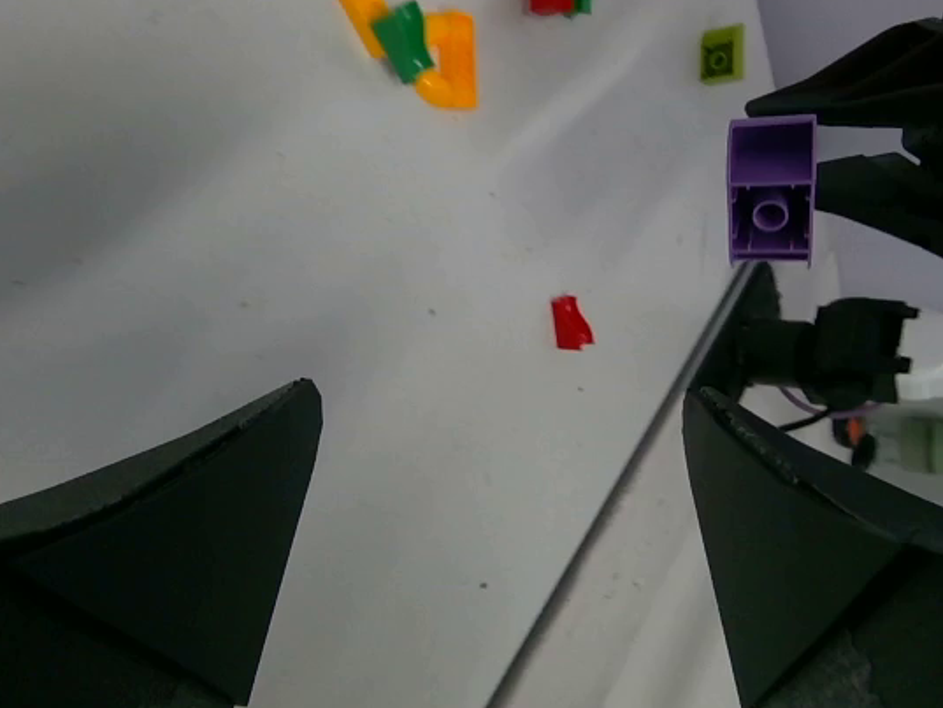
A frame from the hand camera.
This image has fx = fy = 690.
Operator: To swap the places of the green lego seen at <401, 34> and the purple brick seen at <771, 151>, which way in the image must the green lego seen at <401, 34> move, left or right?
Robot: Right
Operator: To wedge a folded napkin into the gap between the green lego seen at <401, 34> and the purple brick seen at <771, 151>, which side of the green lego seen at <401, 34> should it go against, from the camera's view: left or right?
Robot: Right
